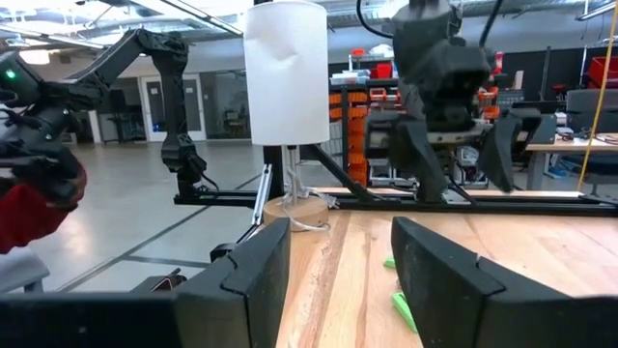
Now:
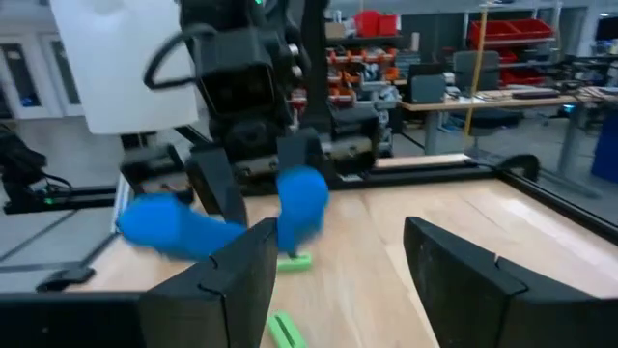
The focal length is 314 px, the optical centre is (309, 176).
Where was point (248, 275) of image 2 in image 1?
on the gripper
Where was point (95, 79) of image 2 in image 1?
[266, 105]
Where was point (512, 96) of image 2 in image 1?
out of view
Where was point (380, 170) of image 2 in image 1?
[488, 198]
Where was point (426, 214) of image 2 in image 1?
[536, 240]
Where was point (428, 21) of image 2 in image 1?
[534, 59]
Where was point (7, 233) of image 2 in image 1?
[136, 230]
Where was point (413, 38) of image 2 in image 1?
[517, 76]
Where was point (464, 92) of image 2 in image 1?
[581, 133]
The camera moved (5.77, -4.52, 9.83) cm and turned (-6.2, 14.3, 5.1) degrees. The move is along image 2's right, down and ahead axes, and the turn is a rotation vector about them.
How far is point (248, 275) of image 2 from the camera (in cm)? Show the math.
Same point in image 1: it moves with the camera, so can't triangulate
Depth ≈ 7.1 cm
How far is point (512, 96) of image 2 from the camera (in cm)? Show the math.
Same point in image 1: out of view, so can't triangulate
Depth ≈ 225.8 cm
